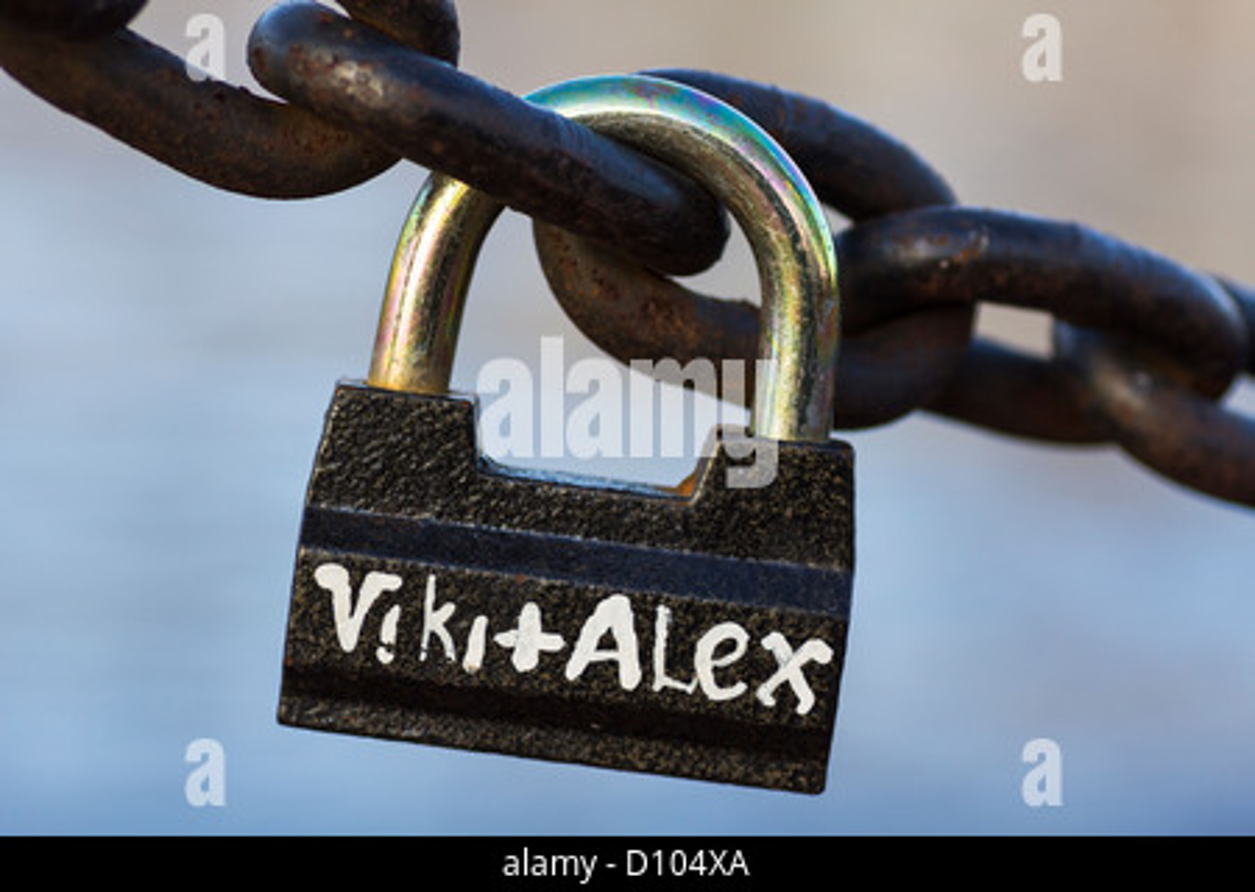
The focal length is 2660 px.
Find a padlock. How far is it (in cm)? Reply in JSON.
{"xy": [587, 556], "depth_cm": 31.7}
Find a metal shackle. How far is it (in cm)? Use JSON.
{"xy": [709, 165], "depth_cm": 31.4}
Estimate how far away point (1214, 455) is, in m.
0.38
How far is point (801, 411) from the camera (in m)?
0.32
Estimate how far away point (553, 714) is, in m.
0.32
